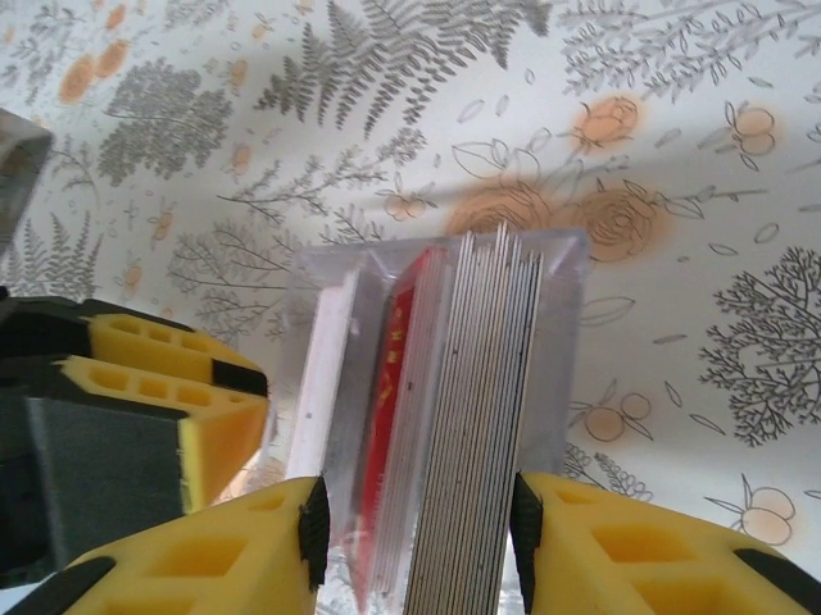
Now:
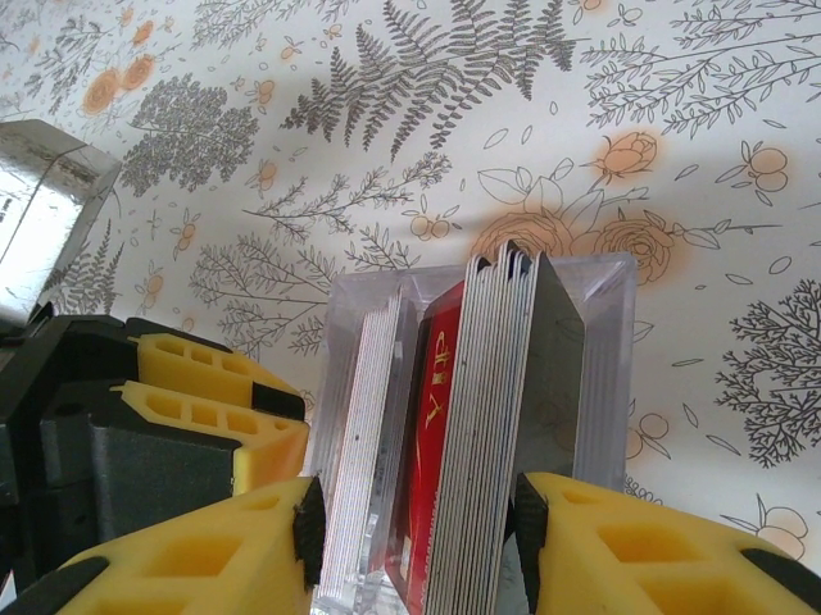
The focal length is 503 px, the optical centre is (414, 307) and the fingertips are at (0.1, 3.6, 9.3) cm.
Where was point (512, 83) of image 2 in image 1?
[487, 52]
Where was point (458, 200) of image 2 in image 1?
[433, 177]
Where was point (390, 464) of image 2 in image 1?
[346, 444]
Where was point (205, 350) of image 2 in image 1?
[164, 329]
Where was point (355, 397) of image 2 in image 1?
[309, 375]
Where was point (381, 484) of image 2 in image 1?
[335, 464]
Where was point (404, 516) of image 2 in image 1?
[360, 495]
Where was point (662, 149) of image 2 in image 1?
[643, 114]
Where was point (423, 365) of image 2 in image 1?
[383, 344]
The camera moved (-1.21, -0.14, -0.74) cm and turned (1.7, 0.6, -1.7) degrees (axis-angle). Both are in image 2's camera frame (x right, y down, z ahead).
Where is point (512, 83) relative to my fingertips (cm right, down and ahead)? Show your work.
Same point in image 1: (487, 52)
Lens distortion: small
Without the rotation = (487, 52) rotated by (-1.7, -0.6, 1.7) degrees = (488, 73)
Shift in x = 488 - 512 = -24 px
Pixels from centre = 488 - 414 = 74 px
Depth = (focal length × move right - pixels from centre × move ahead) / shift = (503 × (-1.21) - 74 × (-0.74)) / (-24) = (-608.63 - (-54.76)) / (-24) = -553.87 / (-24) = 23.1 cm
Right of the camera ≈ 4.6 cm
Down from the camera ≈ -10.4 cm
Offset = (right, down, depth) - fingertips = (4.6, -10.4, 23.1) - (0.1, 3.6, 9.3) = (4.5, -14.0, 13.8) cm
Between the fingers? no
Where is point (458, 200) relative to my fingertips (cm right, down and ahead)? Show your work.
Same point in image 1: (433, 177)
Lens distortion: small
Without the rotation = (433, 177) rotated by (-1.7, -0.6, 1.7) degrees = (431, 193)
Shift in x = 431 - 458 = -27 px
Pixels from centre = 431 - 414 = 17 px
Depth = (focal length × move right - pixels from centre × move ahead) / shift = (503 × (-1.21) - 17 × (-0.74)) / (-27) = (-608.63 - (-12.58)) / (-27) = -596.05 / (-27) = 22.1 cm
Right of the camera = (x - centre x) × depth / focal length = (458 - 414) × 22.1 / 503 = 1.9 cm
Down from the camera = (y - centre y) × depth / focal length = (200 - 307) × 22.1 / 503 = -4.7 cm
Offset = (right, down, depth) - fingertips = (1.9, -4.7, 22.1) - (0.1, 3.6, 9.3) = (1.8, -8.3, 12.8) cm
Between the fingers? no
